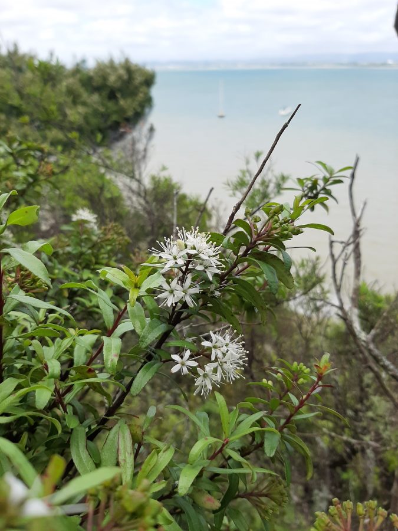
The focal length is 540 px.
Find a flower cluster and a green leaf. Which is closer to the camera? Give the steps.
Flower cluster: pixel (186, 265), depth: about 44.2 cm
Green leaf: pixel (84, 484), depth: about 26.2 cm
Comparison: 26.2 < 44.2
Closer to the camera: green leaf
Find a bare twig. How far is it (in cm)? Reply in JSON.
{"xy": [258, 171], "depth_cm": 44.1}
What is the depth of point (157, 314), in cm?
45.5
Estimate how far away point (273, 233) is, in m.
0.444
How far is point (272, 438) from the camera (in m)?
0.455
